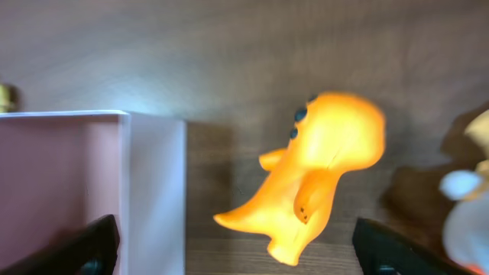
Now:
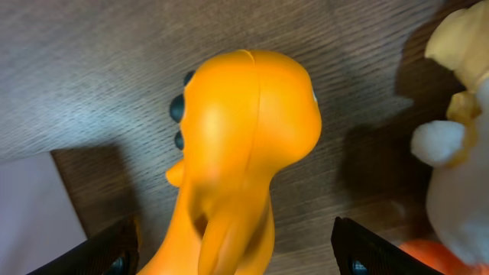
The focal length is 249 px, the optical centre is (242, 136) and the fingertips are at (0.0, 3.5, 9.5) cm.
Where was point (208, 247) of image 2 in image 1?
[303, 192]
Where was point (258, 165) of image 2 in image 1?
[339, 162]
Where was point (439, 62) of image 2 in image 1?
[472, 139]
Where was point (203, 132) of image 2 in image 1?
[313, 132]
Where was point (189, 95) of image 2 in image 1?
[311, 108]
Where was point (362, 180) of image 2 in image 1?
[399, 206]
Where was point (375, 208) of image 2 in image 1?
[404, 230]
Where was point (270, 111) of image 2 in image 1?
[358, 130]
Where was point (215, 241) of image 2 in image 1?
[308, 189]
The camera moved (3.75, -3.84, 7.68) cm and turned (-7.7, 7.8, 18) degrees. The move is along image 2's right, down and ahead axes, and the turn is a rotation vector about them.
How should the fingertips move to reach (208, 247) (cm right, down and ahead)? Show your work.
In image 1: (303, 192)
Lens distortion: small
Without the rotation = (303, 192) rotated by (7.7, -7.8, -18) degrees = (276, 142)
Parallax in y = 142 - 247 = -105 px
Pixels from centre = 142 - 136 = 6 px
Depth = (focal length · move down - pixels from centre · move ahead) / parallax = (249 · (-3.84) - 6 · 7.68) / (-105) = (-956.16 - 46.08) / (-105) = -1002.24 / (-105) = 9.5 cm
Right of the camera = (x - centre x) · depth / focal length = (208 - 242) · 9.5 / 249 = -1.3 cm
Down from the camera = (y - centre y) · depth / focal length = (247 - 136) · 9.5 / 249 = 4.2 cm
Offset = (right, down, depth) - fingertips = (-1.3, 4.2, 9.5) - (0.0, 3.5, 9.5) = (-1.3, 0.7, 0.0) cm
Would closing now pinch that exact spot? yes
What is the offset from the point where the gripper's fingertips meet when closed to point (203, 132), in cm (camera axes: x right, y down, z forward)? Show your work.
In image 1: (313, 132)
Lens distortion: small
Without the rotation = (313, 132) rotated by (7.7, -7.8, -18) degrees = (269, 83)
Parallax in x = 269 - 203 = 66 px
Pixels from centre = 269 - 242 = 27 px
Depth = (focal length · move right - pixels from centre · move ahead) / parallax = (249 · 3.75 - 27 · 7.68) / 66 = (933.75 - 207.36) / 66 = 726.39 / 66 = 11.0 cm
Right of the camera = (x - centre x) · depth / focal length = (203 - 242) · 11.0 / 249 = -1.7 cm
Down from the camera = (y - centre y) · depth / focal length = (132 - 136) · 11.0 / 249 = -0.2 cm
Offset = (right, down, depth) - fingertips = (-1.7, -0.2, 11.0) - (0.0, 3.5, 9.5) = (-1.7, -3.7, 1.5) cm
Would closing now pinch that exact spot? no
